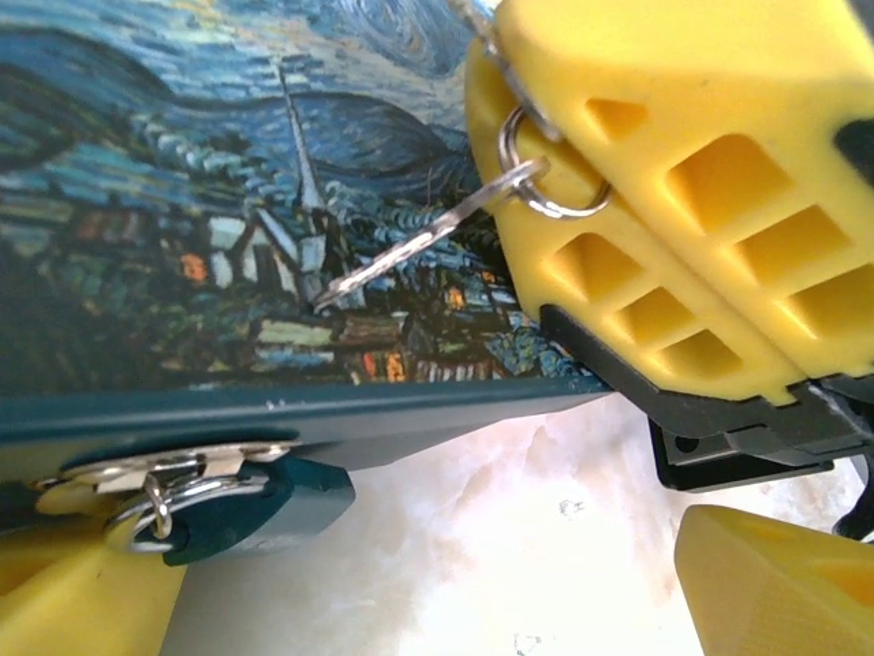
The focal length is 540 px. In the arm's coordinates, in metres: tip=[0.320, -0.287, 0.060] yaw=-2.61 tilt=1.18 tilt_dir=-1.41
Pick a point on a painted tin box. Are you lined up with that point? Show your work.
Painted tin box: at (176, 231)
Spot straight below the gripper: (300, 564)
Error right in the picture ≈ -0.059 m
Error up in the picture ≈ 0.013 m
Picture right, in the arm's axes = (cos(yaw), sin(yaw)) = (cos(-2.61), sin(-2.61)) = (-0.862, -0.507)
Picture up, in the arm's axes = (-sin(yaw), cos(yaw)) = (0.507, -0.862)
Move = error right * picture right + error up * picture up = -0.059 * (-0.862, -0.507) + 0.013 * (0.507, -0.862) = (0.057, 0.019) m
Goal = tip + move = (0.320, -0.287) + (0.057, 0.019) = (0.377, -0.268) m
Length of the move = sqrt(0.057^2 + 0.019^2) = 0.060 m
Lined up (within 0.02 m)? 0.060 >= 0.02, so no
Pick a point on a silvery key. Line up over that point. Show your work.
Silvery key: at (410, 252)
Spot straight below the gripper: (300, 564)
Error right in the picture ≈ -0.034 m (measured parallel to the ground, though from here the point appears right of the landing spot)
Error up in the picture ≈ 0.021 m
Picture right, in the arm's axes = (cos(yaw), sin(yaw)) = (cos(-2.61), sin(-2.61)) = (-0.862, -0.507)
Picture up, in the arm's axes = (-sin(yaw), cos(yaw)) = (0.507, -0.862)
Move = error right * picture right + error up * picture up = -0.034 * (-0.862, -0.507) + 0.021 * (0.507, -0.862) = (0.040, -0.001) m
Goal = tip + move = (0.320, -0.287) + (0.040, -0.001) = (0.360, -0.288) m
Length of the move = sqrt(0.040^2 + (-0.001)^2) = 0.040 m
Already lined up (within 0.02 m)? 0.040 >= 0.02, so no
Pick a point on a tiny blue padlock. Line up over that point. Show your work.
Tiny blue padlock: at (260, 503)
Spot straight below the gripper: (300, 564)
Error right in the picture ≈ -0.032 m
Error up in the picture ≈ -0.002 m
Picture right, in the arm's axes = (cos(yaw), sin(yaw)) = (cos(-2.61), sin(-2.61)) = (-0.862, -0.507)
Picture up, in the arm's axes = (-sin(yaw), cos(yaw)) = (0.507, -0.862)
Move = error right * picture right + error up * picture up = -0.032 * (-0.862, -0.507) + (-0.002) * (0.507, -0.862) = (0.027, 0.018) m
Goal = tip + move = (0.320, -0.287) + (0.027, 0.018) = (0.347, -0.269) m
Length of the move = sqrt(0.027^2 + 0.018^2) = 0.032 m
Already lined up (within 0.02 m)? 0.032 >= 0.02, so no
